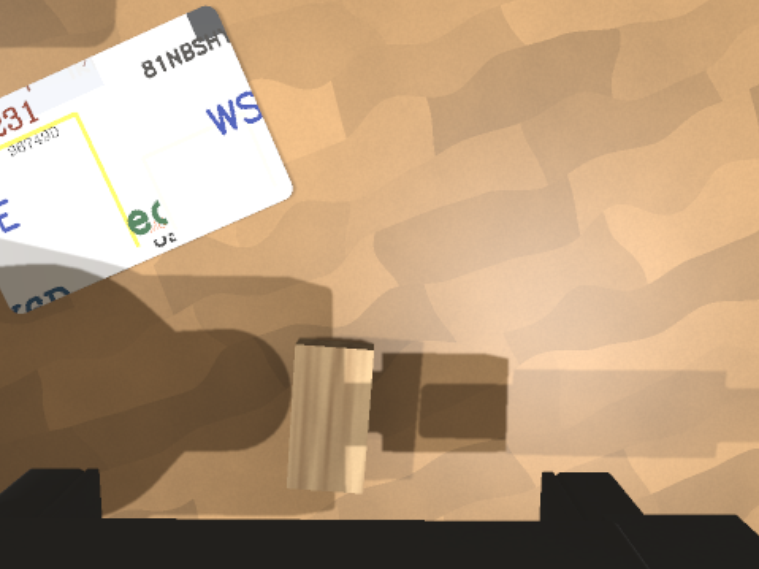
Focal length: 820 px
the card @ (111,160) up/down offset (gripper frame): Up by 69 mm
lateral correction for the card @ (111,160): Left
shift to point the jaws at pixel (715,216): Right by 105 mm; up by 54 mm
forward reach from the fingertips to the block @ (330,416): 60 mm
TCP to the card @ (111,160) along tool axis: 75 mm
